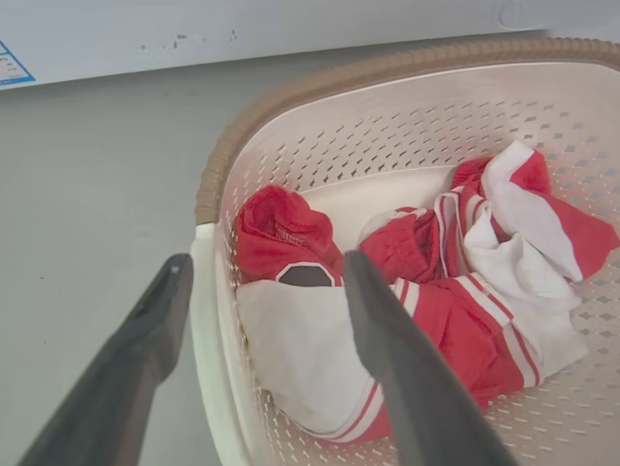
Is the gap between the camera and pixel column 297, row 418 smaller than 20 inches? yes
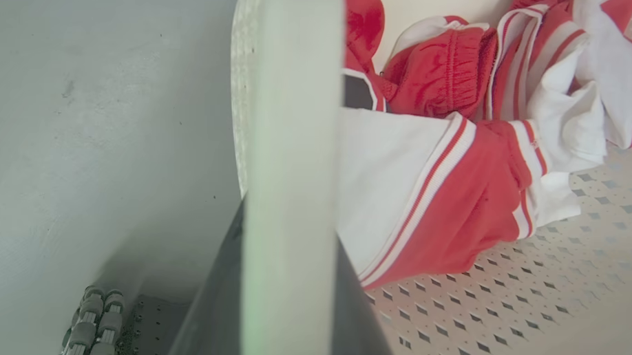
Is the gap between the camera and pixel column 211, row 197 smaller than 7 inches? no
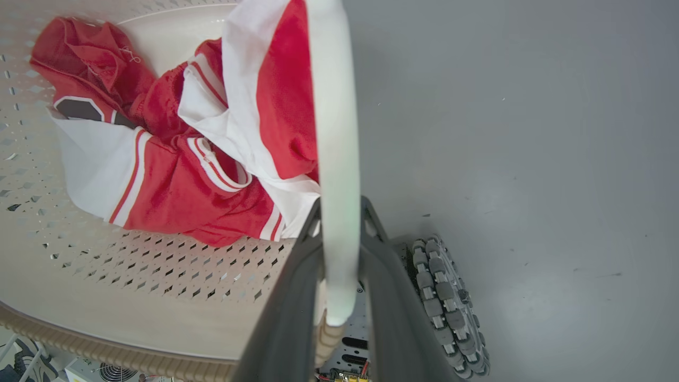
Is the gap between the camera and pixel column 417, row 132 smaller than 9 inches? no
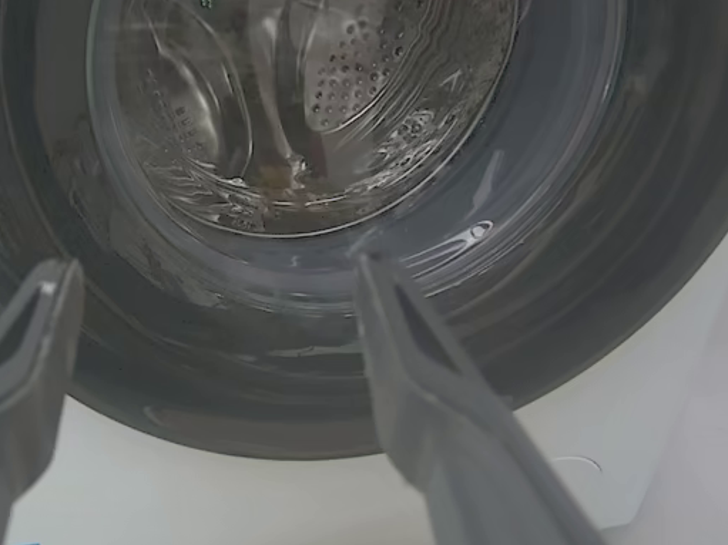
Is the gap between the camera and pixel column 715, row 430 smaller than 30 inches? no
